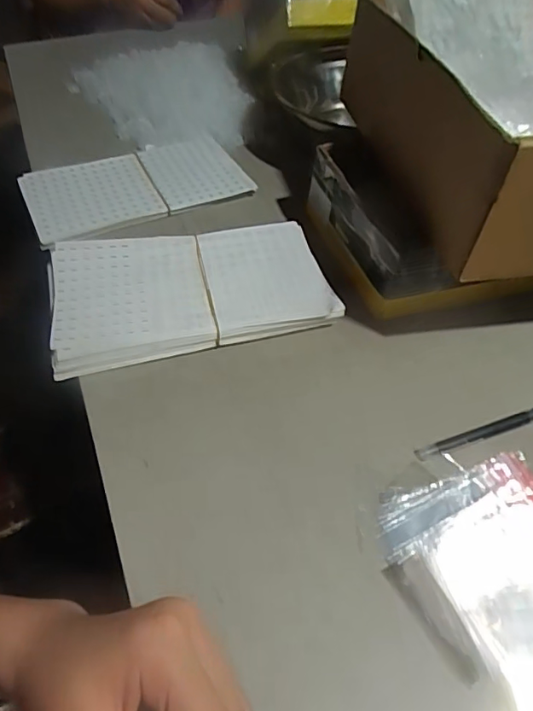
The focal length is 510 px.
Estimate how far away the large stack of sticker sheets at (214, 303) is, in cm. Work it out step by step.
Edge pixels: (50, 349), (333, 291)
Actual span ~ 25.7 cm
Span in the image = sqrt((333 - 50)**2 + (349 - 291)**2) = 289 px
Depth = focal length * actual span / span in the image = 510 * 25.7 / 289 = 45.4 cm
